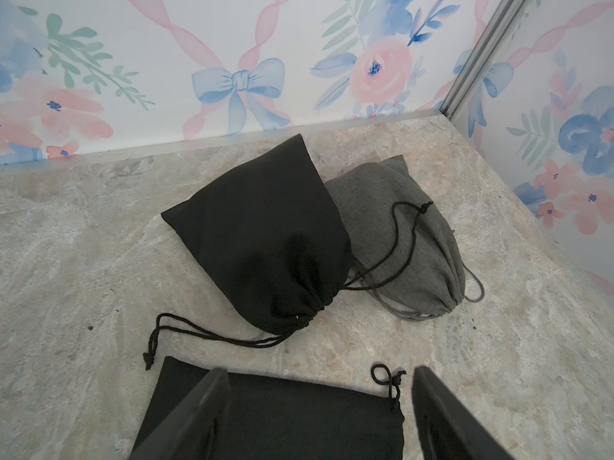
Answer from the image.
With respect to the fingers, the grey pouch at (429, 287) is located on the right.
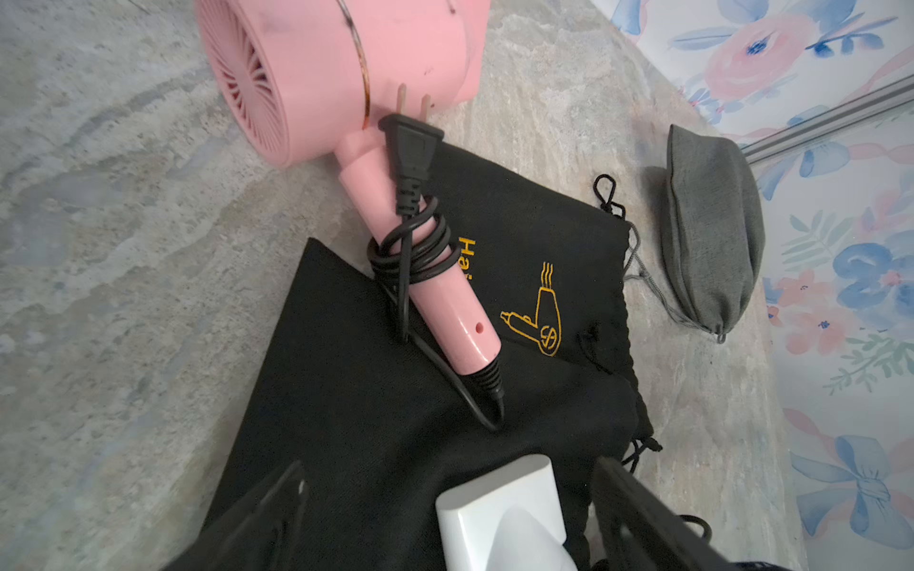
With respect to the fingers, the pink hair dryer is located on the left.
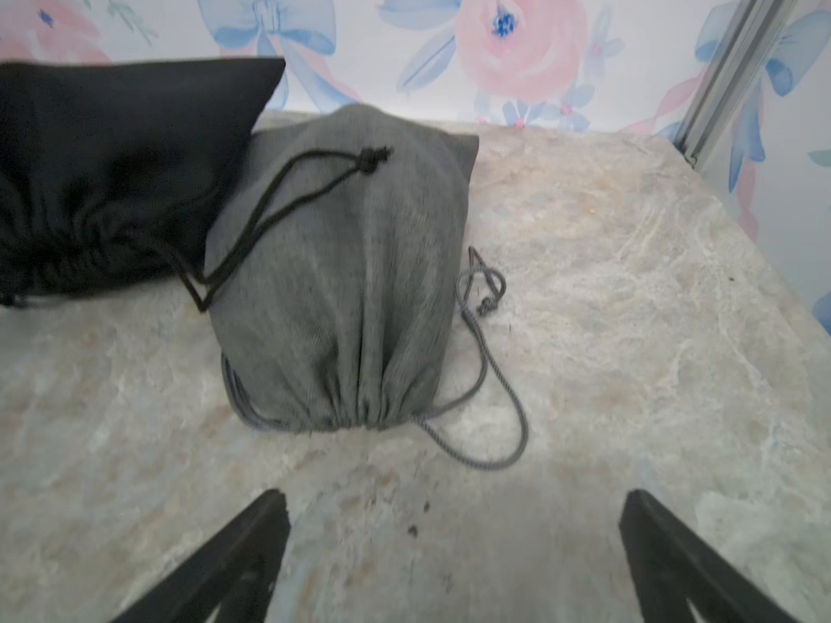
With respect to the fingers, the grey cloth pouch at (333, 303) is located on the left.
